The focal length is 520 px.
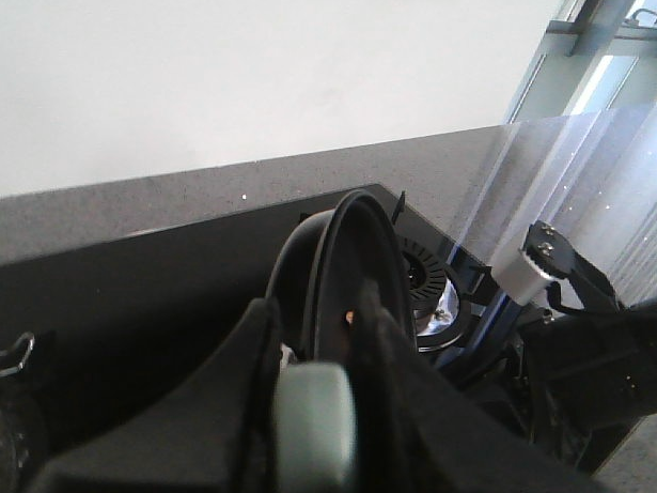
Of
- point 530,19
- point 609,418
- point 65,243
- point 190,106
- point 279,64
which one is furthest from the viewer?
point 530,19

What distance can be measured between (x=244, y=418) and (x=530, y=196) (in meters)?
0.881

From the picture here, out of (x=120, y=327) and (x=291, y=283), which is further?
(x=120, y=327)

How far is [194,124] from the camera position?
1.993 feet

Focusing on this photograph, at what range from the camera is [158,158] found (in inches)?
23.91

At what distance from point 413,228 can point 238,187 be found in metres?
0.236

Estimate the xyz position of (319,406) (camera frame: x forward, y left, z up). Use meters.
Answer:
(0.087, 0.001, -0.026)

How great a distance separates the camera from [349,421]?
87 millimetres

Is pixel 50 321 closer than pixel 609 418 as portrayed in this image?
No

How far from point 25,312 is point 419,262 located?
0.374m

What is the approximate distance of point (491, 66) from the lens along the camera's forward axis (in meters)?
0.905

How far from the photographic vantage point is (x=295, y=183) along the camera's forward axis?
710 millimetres

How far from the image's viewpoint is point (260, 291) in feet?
1.688

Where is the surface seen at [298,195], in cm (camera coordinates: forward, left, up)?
(68.8, 4.0, 6.8)

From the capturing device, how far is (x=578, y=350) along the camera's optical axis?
11.60 inches

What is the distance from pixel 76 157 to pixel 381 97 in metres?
0.439

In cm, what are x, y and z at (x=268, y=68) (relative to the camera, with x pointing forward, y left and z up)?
(62.0, 7.2, 21.3)

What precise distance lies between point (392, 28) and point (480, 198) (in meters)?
0.292

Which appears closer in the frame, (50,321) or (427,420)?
(427,420)

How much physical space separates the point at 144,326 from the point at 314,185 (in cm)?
34.3

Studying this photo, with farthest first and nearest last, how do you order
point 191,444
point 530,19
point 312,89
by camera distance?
point 530,19, point 312,89, point 191,444

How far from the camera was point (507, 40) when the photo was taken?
0.884 m

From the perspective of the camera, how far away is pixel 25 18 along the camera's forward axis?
43.4 cm
